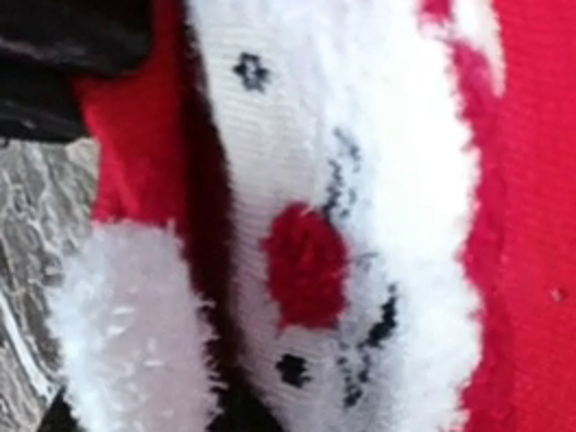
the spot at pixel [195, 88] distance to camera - 7.3 centimeters.
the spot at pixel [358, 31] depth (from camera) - 6.3 centimeters.
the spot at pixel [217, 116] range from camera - 7.3 centimeters.
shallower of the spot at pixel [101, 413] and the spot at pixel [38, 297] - The spot at pixel [101, 413].
